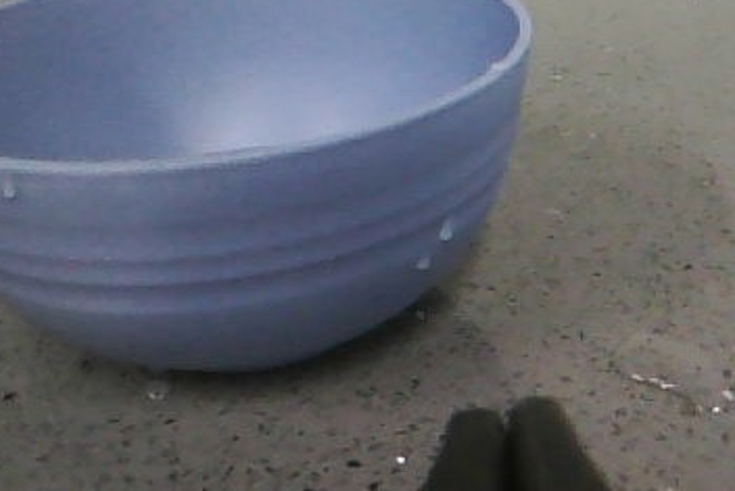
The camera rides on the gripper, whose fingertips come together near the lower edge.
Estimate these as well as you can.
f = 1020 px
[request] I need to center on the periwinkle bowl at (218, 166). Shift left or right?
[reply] left
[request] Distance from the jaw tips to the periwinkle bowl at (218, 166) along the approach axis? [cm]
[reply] 7.1 centimeters
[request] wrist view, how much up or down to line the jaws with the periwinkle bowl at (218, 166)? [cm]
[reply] up 1.4 centimeters
